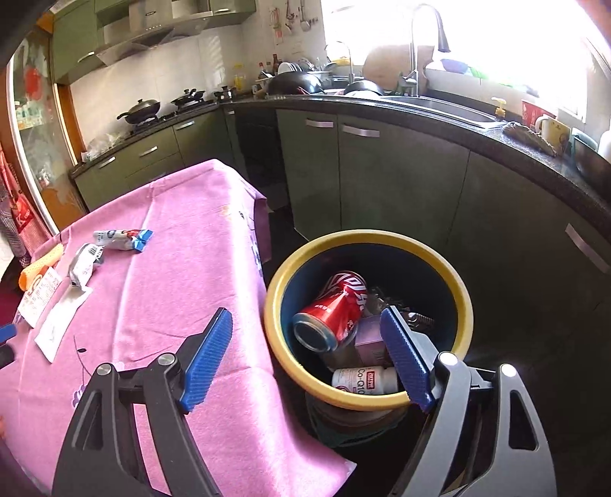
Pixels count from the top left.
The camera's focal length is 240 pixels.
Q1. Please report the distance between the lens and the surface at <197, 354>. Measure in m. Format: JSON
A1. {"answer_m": 0.079}

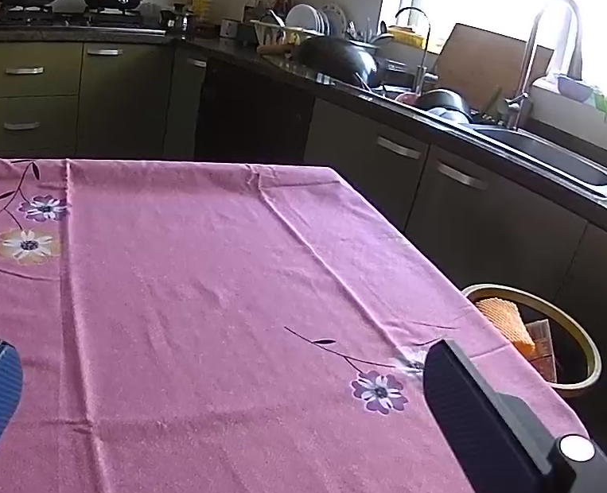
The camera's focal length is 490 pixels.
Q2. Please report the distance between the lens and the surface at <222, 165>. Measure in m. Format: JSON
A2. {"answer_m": 0.690}

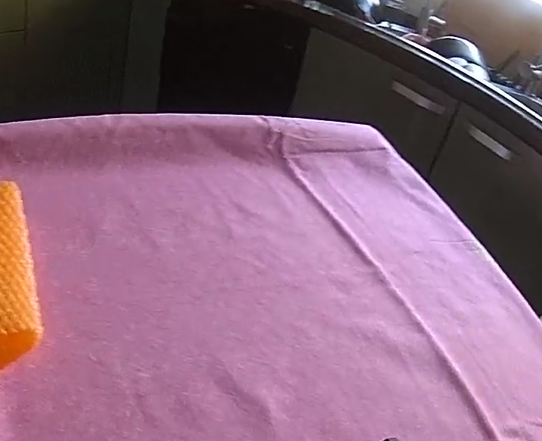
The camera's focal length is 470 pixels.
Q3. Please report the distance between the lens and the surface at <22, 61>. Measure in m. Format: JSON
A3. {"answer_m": 1.424}

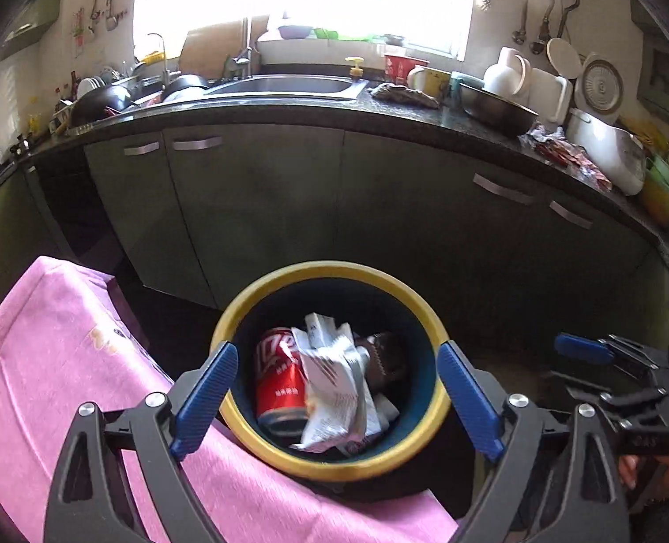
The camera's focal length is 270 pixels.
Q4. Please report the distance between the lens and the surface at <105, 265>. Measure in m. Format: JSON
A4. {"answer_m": 1.010}

